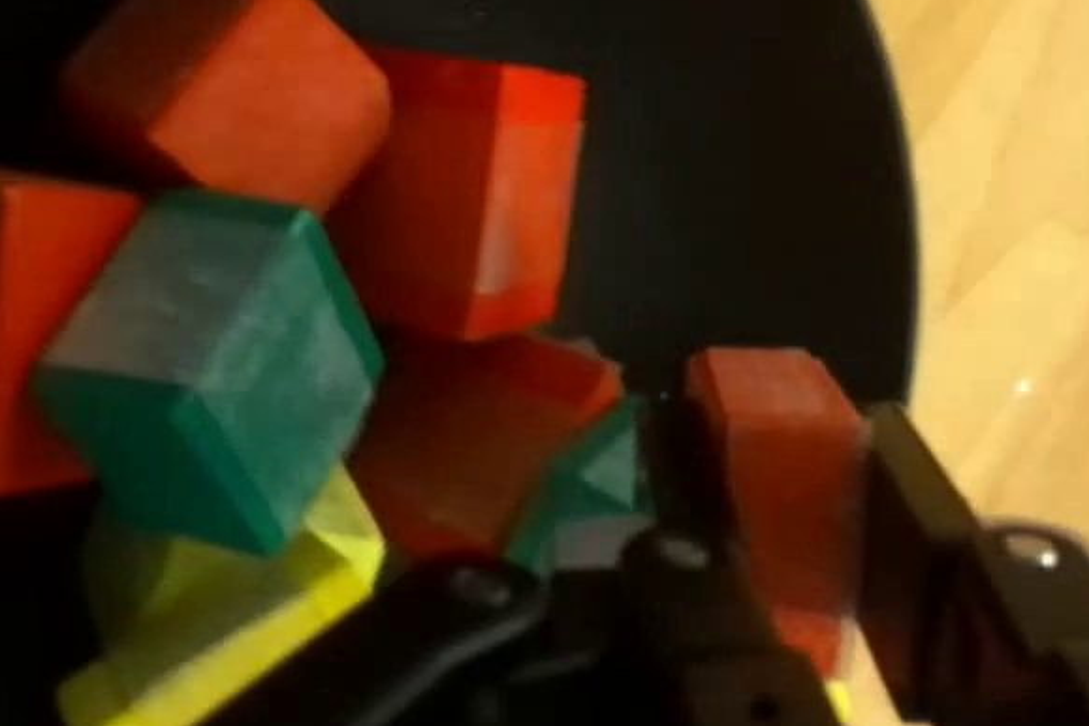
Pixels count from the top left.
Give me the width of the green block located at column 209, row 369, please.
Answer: 3.7 centimetres
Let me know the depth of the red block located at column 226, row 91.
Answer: Roughly 17.7 centimetres.
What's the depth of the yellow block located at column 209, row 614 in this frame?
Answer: The yellow block located at column 209, row 614 sits about 18.0 centimetres away.
